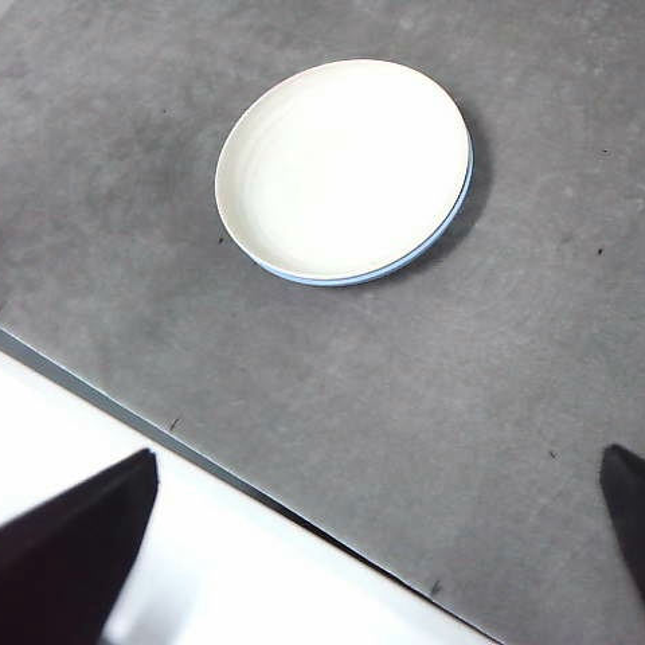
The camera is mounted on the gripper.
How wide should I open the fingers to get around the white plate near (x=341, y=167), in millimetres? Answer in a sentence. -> Edge to edge, the white plate near (x=341, y=167) spans 201 mm.
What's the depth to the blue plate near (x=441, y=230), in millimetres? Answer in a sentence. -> Measured from the camera, the blue plate near (x=441, y=230) is 443 mm away.
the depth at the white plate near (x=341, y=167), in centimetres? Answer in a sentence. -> The white plate near (x=341, y=167) sits 50.0 cm from the camera.
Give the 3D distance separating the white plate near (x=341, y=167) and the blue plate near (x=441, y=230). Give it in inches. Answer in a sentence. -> The direct distance between the white plate near (x=341, y=167) and the blue plate near (x=441, y=230) works out to 4.5 in.
